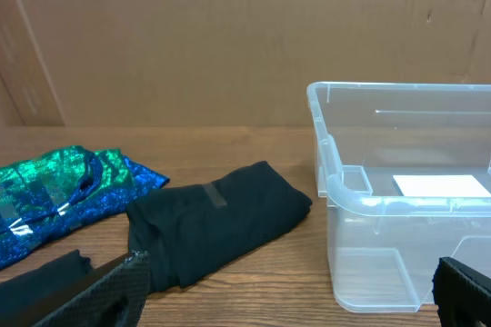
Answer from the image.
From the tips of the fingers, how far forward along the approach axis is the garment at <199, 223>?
0.181 metres.

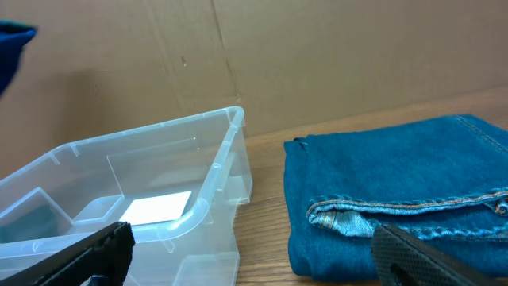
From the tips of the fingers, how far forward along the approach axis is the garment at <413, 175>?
0.186 metres.

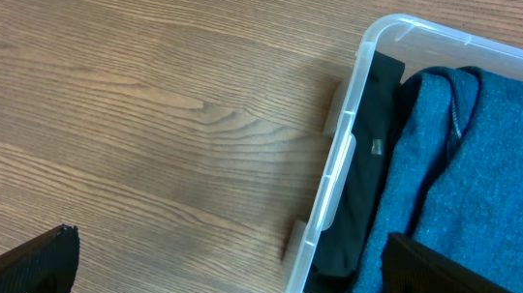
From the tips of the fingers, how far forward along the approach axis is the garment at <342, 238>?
0.118 metres.

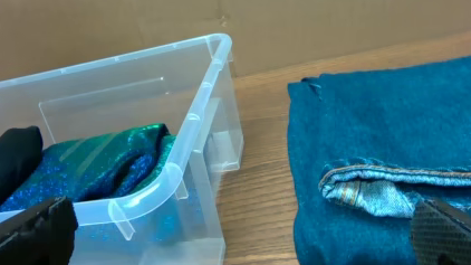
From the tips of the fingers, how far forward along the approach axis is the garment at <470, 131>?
0.186 metres.

